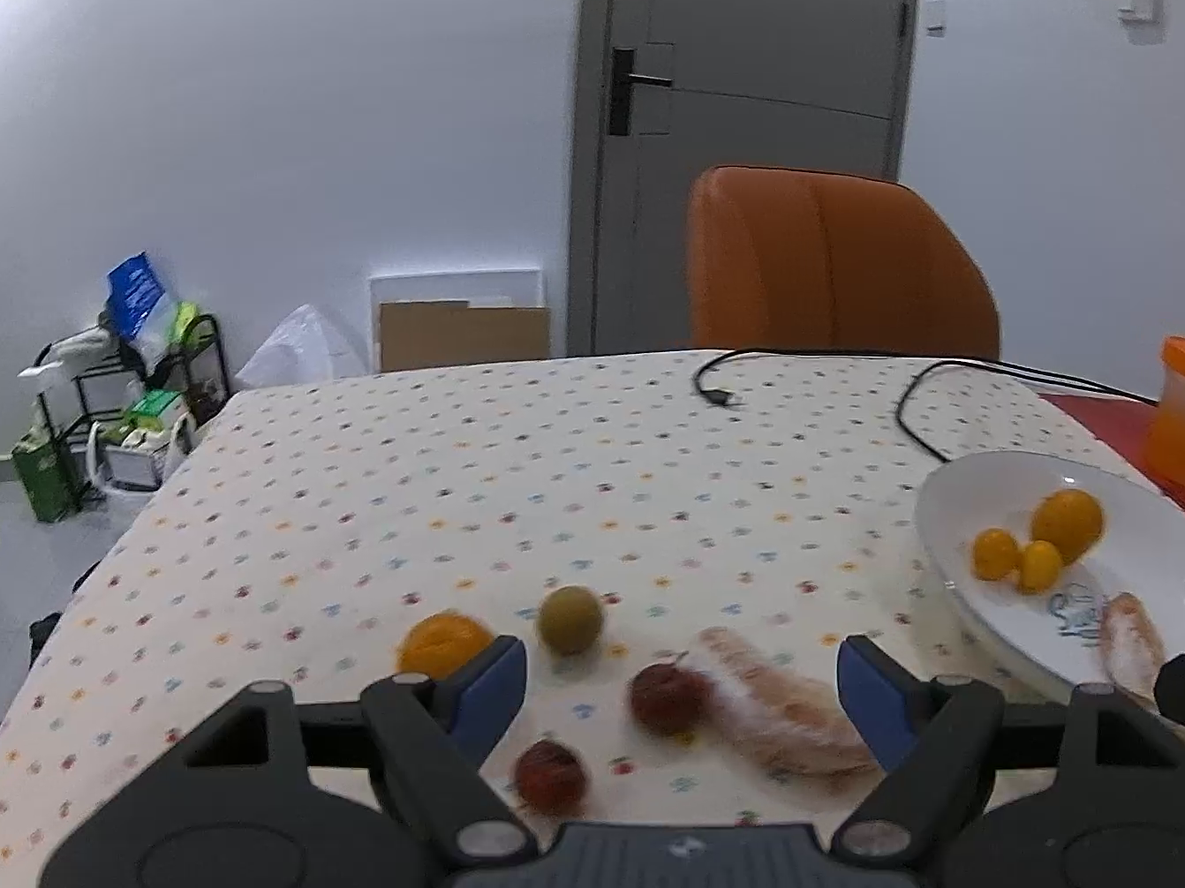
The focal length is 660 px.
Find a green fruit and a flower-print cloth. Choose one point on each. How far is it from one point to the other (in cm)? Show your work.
Green fruit: pixel (571, 617), depth ≈ 24.6 cm
Flower-print cloth: pixel (336, 513), depth ≈ 31.9 cm
Offset across the image ≈ 14.9 cm
Depth offset = 31.9 - 24.6 = 7.3 cm
Distance = sqrt(offset across the image^2 + depth offset^2) = sqrt(14.9^2 + 7.3^2) = 16.6 cm
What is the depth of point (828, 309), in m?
0.735
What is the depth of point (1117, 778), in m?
0.061
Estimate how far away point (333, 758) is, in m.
0.085
